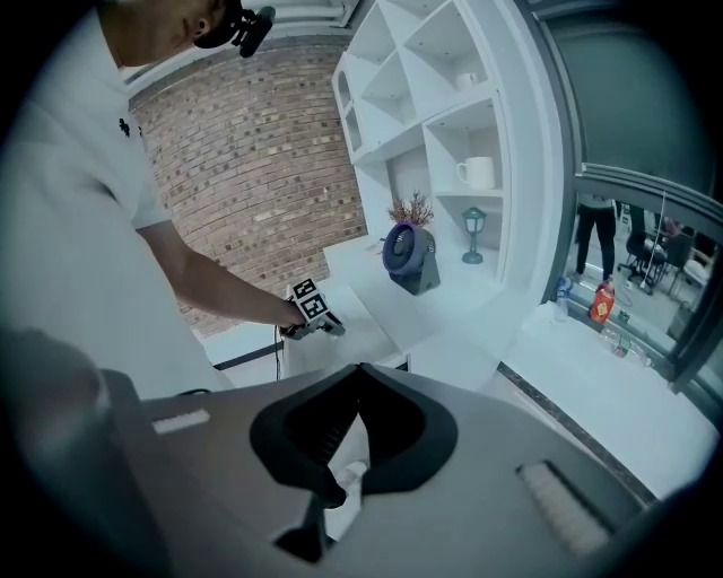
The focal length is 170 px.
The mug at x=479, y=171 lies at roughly 37.8 cm from the camera.
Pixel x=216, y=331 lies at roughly 117.2 cm from the camera.
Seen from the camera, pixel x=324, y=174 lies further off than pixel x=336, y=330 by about 61.9 cm.
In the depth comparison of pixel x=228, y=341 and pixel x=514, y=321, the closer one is pixel x=514, y=321.
